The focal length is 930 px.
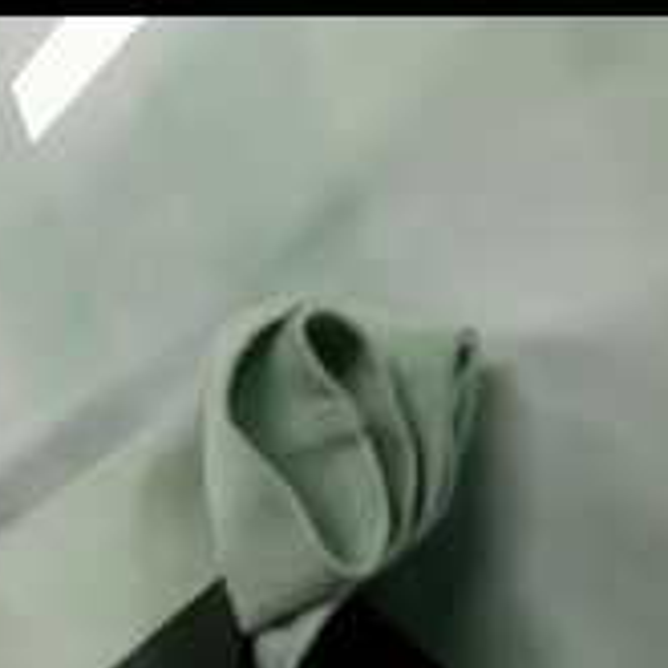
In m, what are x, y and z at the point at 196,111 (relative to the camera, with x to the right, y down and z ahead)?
(-0.025, -0.040, 0.170)

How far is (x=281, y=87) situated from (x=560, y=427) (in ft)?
0.235

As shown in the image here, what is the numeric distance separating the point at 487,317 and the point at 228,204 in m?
0.055

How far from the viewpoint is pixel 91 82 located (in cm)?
18.7

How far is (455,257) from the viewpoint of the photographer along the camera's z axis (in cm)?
14.4

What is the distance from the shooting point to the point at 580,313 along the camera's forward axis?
13.2cm

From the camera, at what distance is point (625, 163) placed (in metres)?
0.125

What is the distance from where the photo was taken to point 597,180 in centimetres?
12.8

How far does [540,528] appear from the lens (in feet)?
0.463

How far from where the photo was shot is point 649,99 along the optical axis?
0.122m

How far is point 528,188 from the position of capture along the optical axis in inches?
5.29

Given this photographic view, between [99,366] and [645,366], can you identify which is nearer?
[645,366]

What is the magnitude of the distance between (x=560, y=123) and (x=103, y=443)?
5.08 inches

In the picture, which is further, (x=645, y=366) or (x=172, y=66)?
(x=172, y=66)

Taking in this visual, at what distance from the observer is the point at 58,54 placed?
193 millimetres

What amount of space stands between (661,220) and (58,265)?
0.131m

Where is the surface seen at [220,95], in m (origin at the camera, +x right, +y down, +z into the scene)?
(-0.020, -0.042, 0.166)

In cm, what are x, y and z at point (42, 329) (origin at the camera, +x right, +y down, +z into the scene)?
(-6.8, -0.1, 21.4)

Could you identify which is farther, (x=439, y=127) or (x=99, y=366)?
(x=99, y=366)

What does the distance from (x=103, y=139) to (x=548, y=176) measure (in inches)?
3.73
